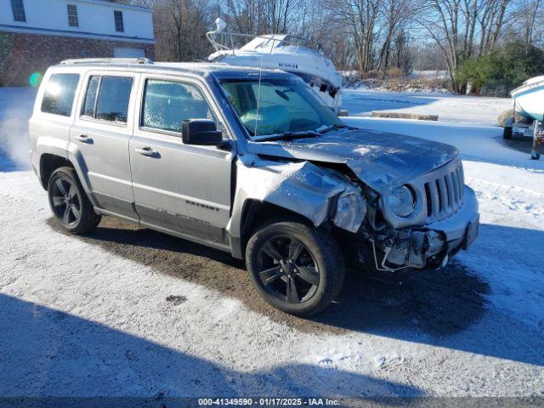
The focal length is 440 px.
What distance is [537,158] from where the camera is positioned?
30.8ft

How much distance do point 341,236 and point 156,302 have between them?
172 centimetres

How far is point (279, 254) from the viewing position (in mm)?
3678

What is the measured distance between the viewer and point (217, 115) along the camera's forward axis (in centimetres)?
392

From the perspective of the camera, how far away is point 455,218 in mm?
3707

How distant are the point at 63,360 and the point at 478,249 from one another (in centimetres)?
427

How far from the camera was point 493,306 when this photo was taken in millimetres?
3865

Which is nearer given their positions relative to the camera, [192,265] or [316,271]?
[316,271]

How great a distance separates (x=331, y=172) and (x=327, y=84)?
12.5m

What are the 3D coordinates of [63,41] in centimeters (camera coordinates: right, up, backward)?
(-1358, 1060, -2892)

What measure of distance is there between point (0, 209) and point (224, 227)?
420 centimetres

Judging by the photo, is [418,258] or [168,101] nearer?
[418,258]

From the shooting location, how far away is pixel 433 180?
3596 mm

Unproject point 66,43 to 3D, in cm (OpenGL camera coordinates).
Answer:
(-1343, 1049, -2908)

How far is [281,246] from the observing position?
3727 mm

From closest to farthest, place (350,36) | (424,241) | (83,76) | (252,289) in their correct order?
(424,241), (252,289), (83,76), (350,36)

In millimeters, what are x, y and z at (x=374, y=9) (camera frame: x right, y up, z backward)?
(10208, 19358, -44281)

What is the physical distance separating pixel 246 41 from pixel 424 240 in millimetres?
35876

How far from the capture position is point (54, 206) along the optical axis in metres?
5.54

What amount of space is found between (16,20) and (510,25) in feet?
117

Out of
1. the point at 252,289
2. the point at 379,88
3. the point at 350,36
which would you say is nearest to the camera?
the point at 252,289

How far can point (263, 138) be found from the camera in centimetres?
389

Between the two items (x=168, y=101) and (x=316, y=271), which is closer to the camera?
(x=316, y=271)
